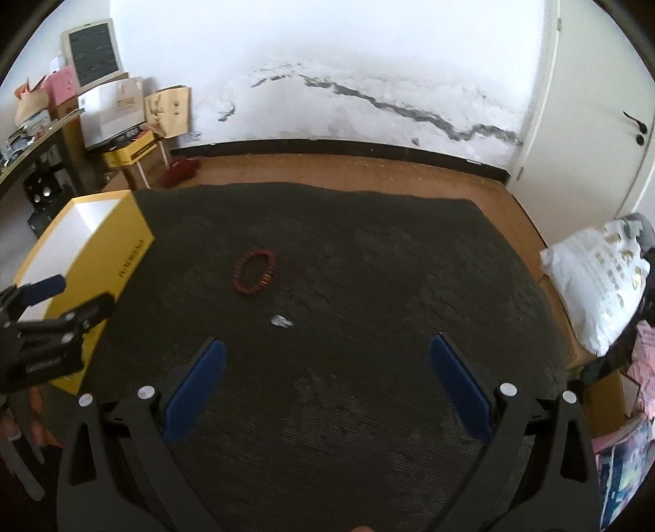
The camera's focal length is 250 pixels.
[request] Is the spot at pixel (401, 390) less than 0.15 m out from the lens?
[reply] No
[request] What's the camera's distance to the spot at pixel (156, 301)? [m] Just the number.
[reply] 0.286
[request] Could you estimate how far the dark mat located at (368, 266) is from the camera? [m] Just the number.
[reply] 0.336
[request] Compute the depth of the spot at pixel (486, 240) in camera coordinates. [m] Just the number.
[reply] 0.386
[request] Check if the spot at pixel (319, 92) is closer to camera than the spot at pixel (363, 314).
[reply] No
